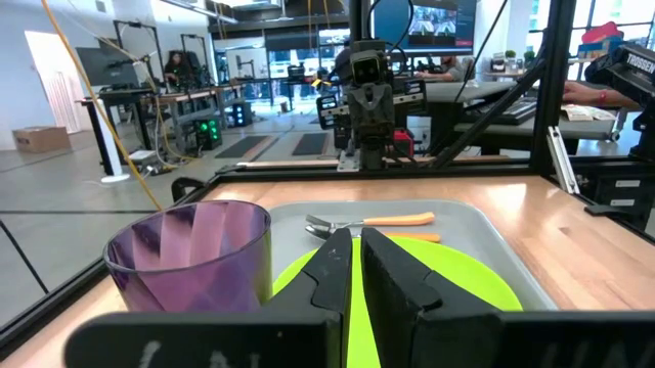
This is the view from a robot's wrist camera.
The gripper-frame move from the fingertips to the purple cup near <165, 244> is 12.2 centimetres left, 5.7 centimetres down and 9.9 centimetres forward.
The TCP must translate sideways to align with the orange handle near <422, 219>, by 13.3 centimetres right.
Moving straight along its axis, the tool tip reaches the level of the orange handle near <422, 219> after 37.5 centimetres.
